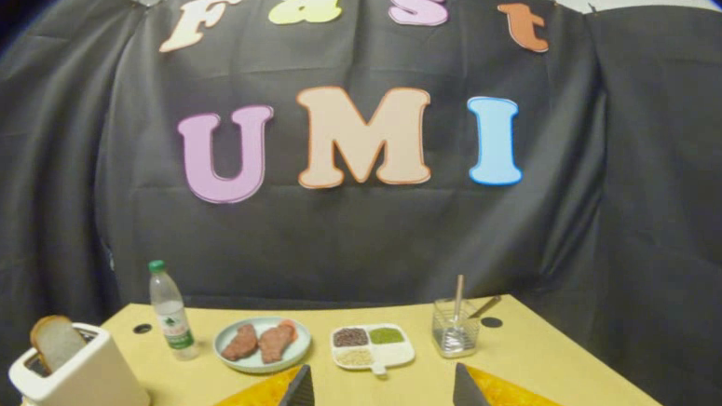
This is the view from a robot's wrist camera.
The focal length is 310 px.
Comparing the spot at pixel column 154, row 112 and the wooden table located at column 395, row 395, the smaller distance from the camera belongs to the wooden table located at column 395, row 395.
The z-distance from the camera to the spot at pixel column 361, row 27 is 78.2 centimetres.
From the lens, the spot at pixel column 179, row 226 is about 80.0 centimetres away.
